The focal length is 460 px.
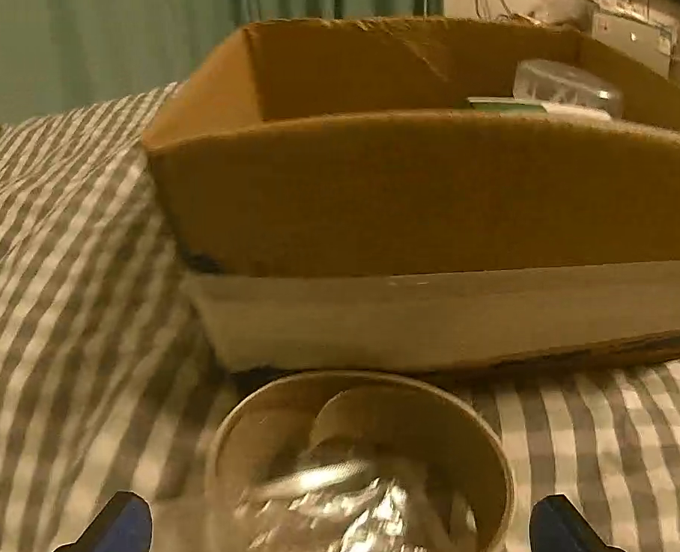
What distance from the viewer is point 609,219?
12.0cm

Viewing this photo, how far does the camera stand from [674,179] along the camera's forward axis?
11.1cm

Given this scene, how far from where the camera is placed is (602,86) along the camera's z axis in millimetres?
208

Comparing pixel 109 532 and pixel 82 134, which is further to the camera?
pixel 82 134

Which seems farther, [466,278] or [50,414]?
[50,414]

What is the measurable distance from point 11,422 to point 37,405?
15 mm

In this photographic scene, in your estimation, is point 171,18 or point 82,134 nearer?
point 82,134

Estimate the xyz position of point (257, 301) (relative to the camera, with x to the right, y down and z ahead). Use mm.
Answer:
(-24, 7, 132)

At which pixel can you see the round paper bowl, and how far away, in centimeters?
(362, 497), 13.6 centimeters

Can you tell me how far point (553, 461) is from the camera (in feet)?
0.45

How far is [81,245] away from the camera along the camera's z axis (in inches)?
9.60

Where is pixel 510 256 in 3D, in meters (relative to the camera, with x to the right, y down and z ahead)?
(0.048, -0.007, 0.126)

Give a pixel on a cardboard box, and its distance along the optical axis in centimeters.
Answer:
(454, 205), 11.5 centimeters

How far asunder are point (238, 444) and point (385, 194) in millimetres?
84

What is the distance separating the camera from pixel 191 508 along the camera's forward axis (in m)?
0.13

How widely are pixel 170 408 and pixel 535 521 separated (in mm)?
128

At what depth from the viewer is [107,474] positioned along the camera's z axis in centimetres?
12.5

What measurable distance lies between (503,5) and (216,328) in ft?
7.22

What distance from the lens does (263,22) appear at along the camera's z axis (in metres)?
0.24
